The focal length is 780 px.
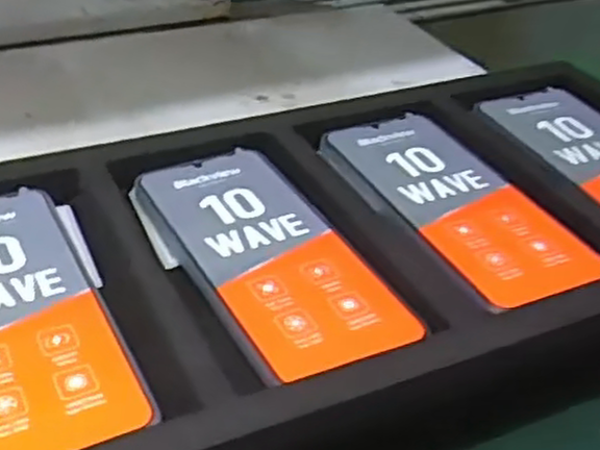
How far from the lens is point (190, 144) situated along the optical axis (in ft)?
1.48

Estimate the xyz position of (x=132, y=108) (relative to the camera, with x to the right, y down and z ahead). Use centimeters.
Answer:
(-13.1, -9.1, 60.4)

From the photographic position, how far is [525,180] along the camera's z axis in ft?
1.50

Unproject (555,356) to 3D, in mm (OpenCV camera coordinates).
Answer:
(115, 60, 362)

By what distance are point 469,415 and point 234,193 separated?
163mm

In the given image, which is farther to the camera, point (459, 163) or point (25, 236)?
point (459, 163)

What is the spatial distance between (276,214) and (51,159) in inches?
5.07

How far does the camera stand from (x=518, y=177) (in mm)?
460

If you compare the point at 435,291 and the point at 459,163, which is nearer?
the point at 435,291

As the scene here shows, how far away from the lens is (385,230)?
0.41m

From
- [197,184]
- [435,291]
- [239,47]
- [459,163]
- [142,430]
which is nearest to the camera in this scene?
[142,430]

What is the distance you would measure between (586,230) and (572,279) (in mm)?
47

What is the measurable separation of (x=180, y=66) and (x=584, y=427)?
1.435ft

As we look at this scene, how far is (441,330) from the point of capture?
0.34 metres

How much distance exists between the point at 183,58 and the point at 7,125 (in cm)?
18.2

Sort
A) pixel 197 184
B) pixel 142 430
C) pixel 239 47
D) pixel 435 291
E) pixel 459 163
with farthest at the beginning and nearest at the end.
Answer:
pixel 239 47 → pixel 459 163 → pixel 197 184 → pixel 435 291 → pixel 142 430

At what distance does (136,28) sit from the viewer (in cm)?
75.7

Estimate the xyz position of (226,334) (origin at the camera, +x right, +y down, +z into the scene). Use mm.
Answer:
(-33, 49, 348)

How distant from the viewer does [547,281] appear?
0.38 metres

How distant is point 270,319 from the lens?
1.136 feet

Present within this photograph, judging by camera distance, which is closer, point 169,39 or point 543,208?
point 543,208

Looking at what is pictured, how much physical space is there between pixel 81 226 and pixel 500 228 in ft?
0.72

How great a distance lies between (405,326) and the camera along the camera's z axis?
344 mm
